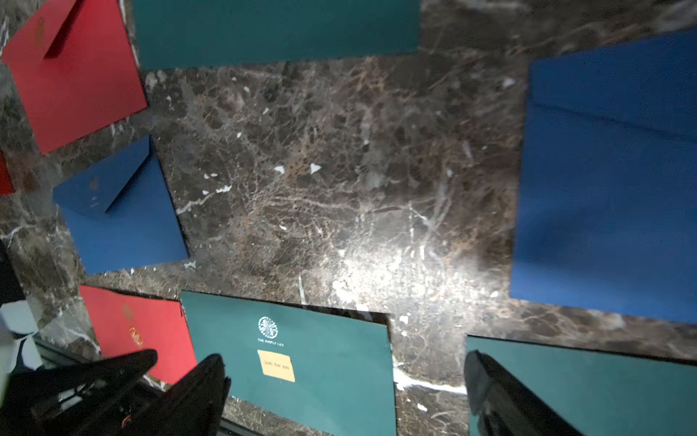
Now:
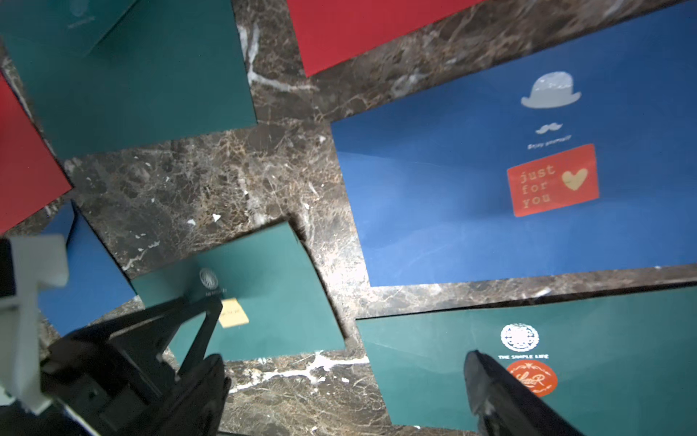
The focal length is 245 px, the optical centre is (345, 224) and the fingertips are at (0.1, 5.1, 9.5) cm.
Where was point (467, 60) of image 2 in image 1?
out of view
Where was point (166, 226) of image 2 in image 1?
[246, 170]
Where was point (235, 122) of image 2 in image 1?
[383, 46]
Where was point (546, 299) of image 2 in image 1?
out of view
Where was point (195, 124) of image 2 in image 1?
[325, 43]
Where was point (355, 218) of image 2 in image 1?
[518, 202]
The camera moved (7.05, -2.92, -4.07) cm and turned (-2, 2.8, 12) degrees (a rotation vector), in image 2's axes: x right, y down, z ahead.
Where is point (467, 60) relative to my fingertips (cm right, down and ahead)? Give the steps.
In image 1: out of view, so can't triangulate
Depth ~ 12.3 cm
Right of the camera ~ 6.2 cm
Down from the camera ~ -7.7 cm
Offset = (right, down, depth) - fingertips = (6.2, -7.7, 12.3) - (0.1, 5.1, 9.5) = (6.1, -12.8, 2.8) cm
Between the fingers? no
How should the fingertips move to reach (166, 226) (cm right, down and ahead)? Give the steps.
In image 1: (246, 170)
Lens distortion: small
With the camera's turn undone = (246, 170) rotated by (2, -2.8, -12) degrees = (221, 183)
Shift in x = 221 - 166 = 55 px
Pixels from centre = 221 - 345 = -124 px
Depth = (focal length * move right - pixels from centre * move ahead) / shift = (245 * 7.05 - (-124) * (-4.07)) / 55 = (1727.25 - 504.68) / 55 = 1222.57 / 55 = 22.2 cm
Right of the camera = (x - centre x) * depth / focal length = (166 - 345) * 22.2 / 245 = -16.2 cm
Down from the camera = (y - centre y) * depth / focal length = (226 - 224) * 22.2 / 245 = 0.2 cm
Offset = (right, down, depth) - fingertips = (-16.2, 0.2, 22.2) - (0.1, 5.1, 9.5) = (-16.3, -4.9, 12.7) cm
Between the fingers? no
